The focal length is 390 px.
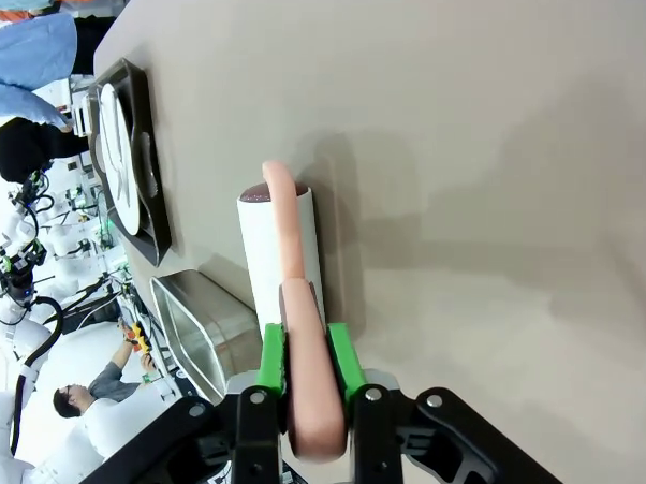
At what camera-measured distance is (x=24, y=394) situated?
0.701 meters

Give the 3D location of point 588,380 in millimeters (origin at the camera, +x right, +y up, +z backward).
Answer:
(112, -57, -130)

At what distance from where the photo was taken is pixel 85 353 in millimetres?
3619

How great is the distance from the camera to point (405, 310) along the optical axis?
0.205 m

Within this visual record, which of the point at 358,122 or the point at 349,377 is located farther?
the point at 358,122

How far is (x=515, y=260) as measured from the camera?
147 mm

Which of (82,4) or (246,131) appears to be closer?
(246,131)

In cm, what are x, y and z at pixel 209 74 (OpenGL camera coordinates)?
(-9.3, 13.9, -29.4)

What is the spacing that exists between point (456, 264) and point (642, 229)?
0.086m

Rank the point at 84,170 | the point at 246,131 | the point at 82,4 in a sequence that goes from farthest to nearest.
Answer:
the point at 84,170 > the point at 82,4 > the point at 246,131

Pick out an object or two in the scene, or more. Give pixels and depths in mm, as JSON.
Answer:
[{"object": "white roll", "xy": [278, 244], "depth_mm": 184}]

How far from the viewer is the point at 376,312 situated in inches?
8.81

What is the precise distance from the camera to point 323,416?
10.4cm

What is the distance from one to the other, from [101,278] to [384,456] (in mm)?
1947

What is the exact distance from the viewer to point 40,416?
271.5 cm

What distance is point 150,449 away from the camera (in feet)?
0.265

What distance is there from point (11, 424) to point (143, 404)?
1.208 feet

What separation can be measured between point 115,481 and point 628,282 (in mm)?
169
